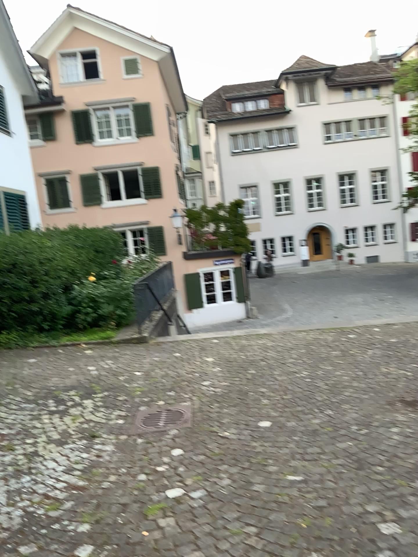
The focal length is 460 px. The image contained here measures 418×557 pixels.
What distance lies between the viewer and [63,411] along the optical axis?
4.94 meters

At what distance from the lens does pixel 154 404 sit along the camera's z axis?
493cm

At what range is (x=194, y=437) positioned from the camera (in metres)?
3.98

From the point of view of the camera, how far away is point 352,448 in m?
3.47

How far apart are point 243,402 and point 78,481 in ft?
6.10

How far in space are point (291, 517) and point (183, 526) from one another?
2.07ft

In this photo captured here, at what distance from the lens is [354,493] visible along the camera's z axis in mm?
2838

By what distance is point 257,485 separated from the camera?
10.1ft

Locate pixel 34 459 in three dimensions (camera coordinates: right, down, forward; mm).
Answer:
(-1437, 1497, 3799)

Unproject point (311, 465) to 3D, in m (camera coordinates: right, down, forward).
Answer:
(0.71, 1.33, 3.25)

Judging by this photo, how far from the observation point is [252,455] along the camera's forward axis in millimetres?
3527

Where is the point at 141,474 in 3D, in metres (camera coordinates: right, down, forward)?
(-0.50, 1.45, 3.39)

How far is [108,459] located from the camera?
3705 millimetres

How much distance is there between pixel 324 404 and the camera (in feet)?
14.5
